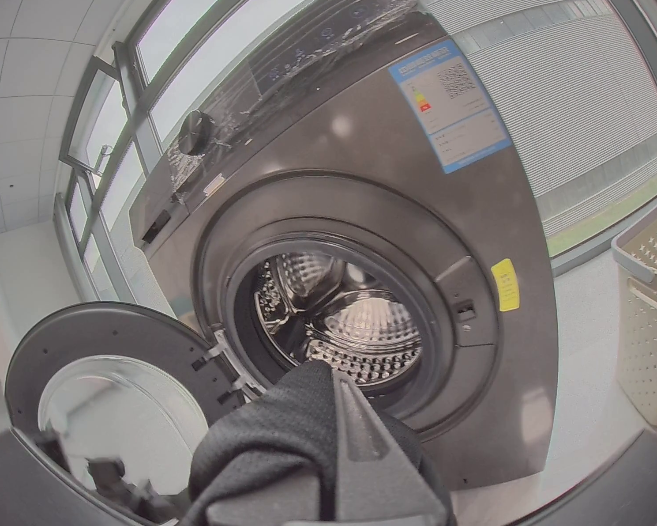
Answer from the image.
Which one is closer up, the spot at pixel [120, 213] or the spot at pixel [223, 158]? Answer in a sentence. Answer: Between the spot at pixel [120, 213] and the spot at pixel [223, 158], the one more in the foreground is the spot at pixel [223, 158].
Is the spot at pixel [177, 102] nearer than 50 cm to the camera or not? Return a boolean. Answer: false
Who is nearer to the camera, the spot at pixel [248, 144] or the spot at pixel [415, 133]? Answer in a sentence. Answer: Looking at the spot at pixel [248, 144] and the spot at pixel [415, 133], what sits nearer the lens is the spot at pixel [415, 133].
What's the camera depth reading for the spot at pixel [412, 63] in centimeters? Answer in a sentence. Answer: In camera coordinates, the spot at pixel [412, 63] has a depth of 15.3 cm.
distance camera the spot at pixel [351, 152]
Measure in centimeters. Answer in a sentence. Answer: In camera coordinates, the spot at pixel [351, 152] has a depth of 20.1 cm.
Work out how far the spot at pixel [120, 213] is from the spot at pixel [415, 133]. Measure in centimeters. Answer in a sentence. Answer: distance from the spot at pixel [120, 213] to the spot at pixel [415, 133] is roughly 250.8 cm
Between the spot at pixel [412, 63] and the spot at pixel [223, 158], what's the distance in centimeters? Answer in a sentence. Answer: The Euclidean distance from the spot at pixel [412, 63] to the spot at pixel [223, 158] measures 22.7 cm.
